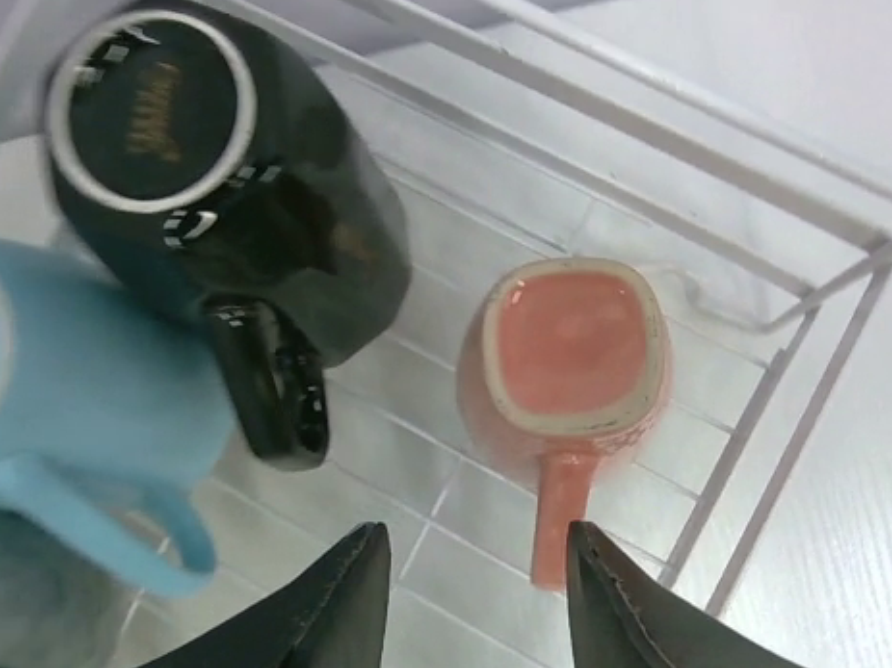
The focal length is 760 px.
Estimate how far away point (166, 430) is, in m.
0.227
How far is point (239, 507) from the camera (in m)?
0.320
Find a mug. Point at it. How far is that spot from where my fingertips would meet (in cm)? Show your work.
Where the fingertips would meet: at (475, 543), depth ≈ 14.9 cm
Mug: at (565, 357), depth ≈ 17.7 cm
Ahead = object depth − fingertip depth = 17.7 − 14.9 = 2.8 cm
Right of the fingertips ≈ 2.1 cm
Down from the fingertips ≈ -4.0 cm
Distance = √(ahead² + right² + down²) = √(2.8² + 2.1² + (-4.0)²) = 5.3 cm
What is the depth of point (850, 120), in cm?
30.3
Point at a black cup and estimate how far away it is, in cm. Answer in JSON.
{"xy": [214, 174], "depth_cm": 16.3}
